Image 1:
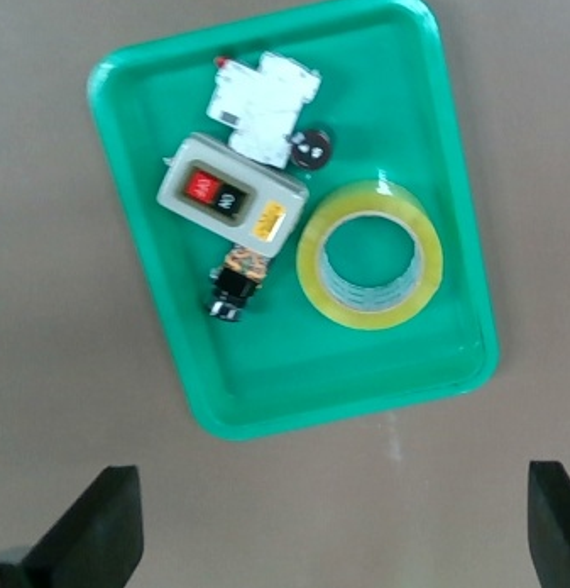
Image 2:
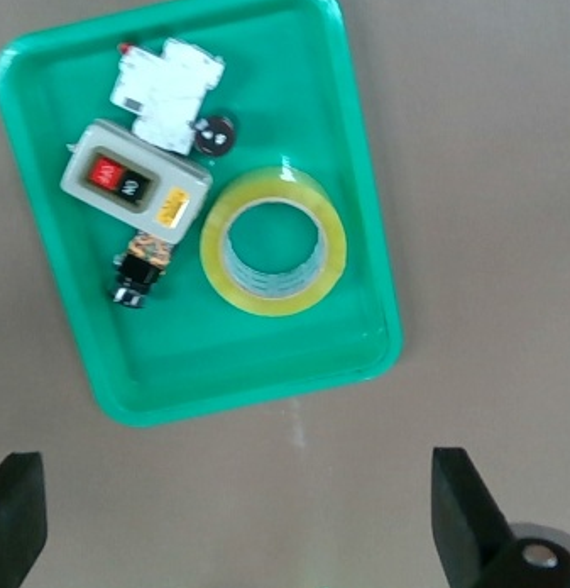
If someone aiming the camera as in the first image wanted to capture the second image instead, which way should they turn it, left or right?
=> Right.
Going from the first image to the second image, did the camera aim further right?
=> Yes.
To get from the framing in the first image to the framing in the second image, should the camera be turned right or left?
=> Right.
